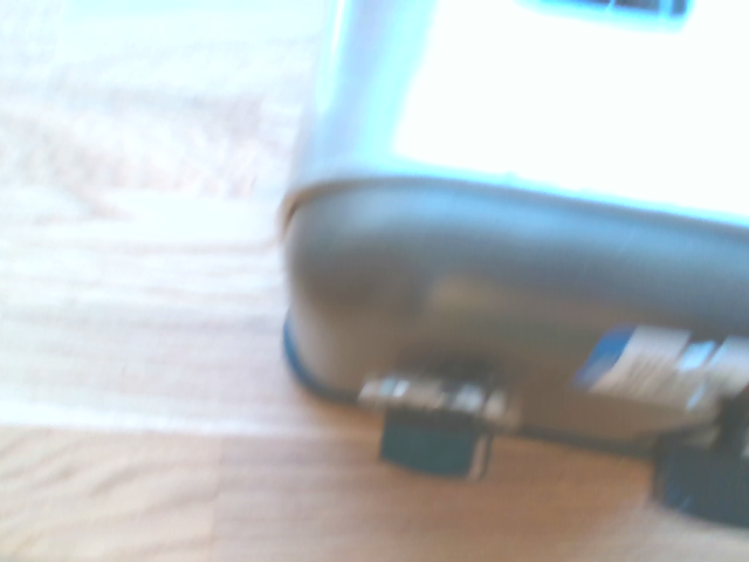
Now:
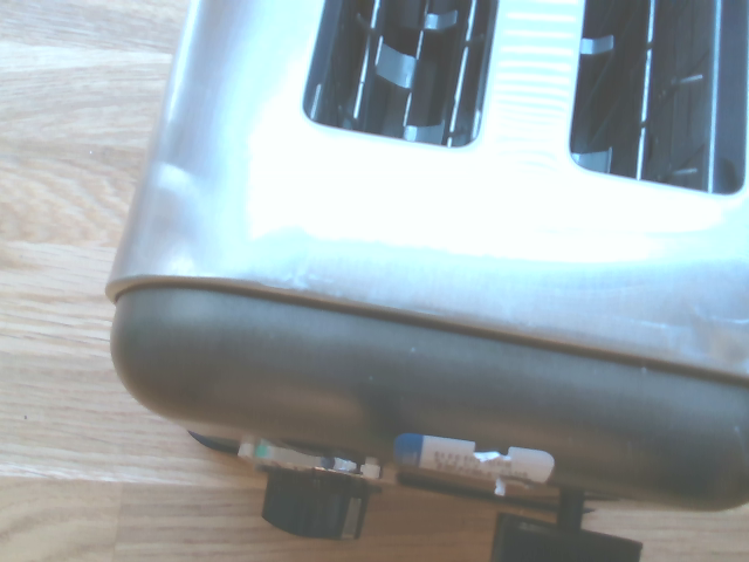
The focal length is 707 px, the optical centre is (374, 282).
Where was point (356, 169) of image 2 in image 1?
[561, 63]
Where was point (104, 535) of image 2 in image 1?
[206, 485]
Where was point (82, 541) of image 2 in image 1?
[184, 491]
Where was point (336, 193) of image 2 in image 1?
[542, 88]
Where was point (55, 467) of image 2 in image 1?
[155, 418]
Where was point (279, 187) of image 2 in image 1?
[482, 84]
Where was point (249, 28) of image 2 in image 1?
out of view
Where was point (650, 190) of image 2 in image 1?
out of view
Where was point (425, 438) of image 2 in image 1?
[636, 337]
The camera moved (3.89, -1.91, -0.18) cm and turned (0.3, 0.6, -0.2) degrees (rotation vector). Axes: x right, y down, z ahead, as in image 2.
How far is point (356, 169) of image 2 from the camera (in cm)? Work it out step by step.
Match in image 1: (561, 63)
Lens distortion: small
With the camera's turn undone = (561, 63) rotated by (-0.3, -0.6, 0.2) degrees = (554, 68)
Disparity in x = 554 - 356 = 198 px
Pixels from centre = 554 - 374 = 180 px
Depth = (focal length * move right - pixels from centre * move ahead) / disparity = (707 * 3.89 - 180 * (-0.18)) / 198 = (2750.23 - (-32.4)) / 198 = 2782.63 / 198 = 14.1 cm
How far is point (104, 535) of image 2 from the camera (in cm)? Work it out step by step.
Match in image 1: (206, 485)
Lens distortion: small
With the camera's turn undone = (206, 485) rotated by (-0.3, -0.6, 0.2) degrees = (197, 489)
Disparity in x = 197 - 104 = 93 px
Pixels from centre = 197 - 374 = -177 px
Depth = (focal length * move right - pixels from centre * move ahead) / disparity = (707 * 3.89 - (-177) * (-0.18)) / 93 = (2750.23 - 31.86) / 93 = 2718.37 / 93 = 29.2 cm
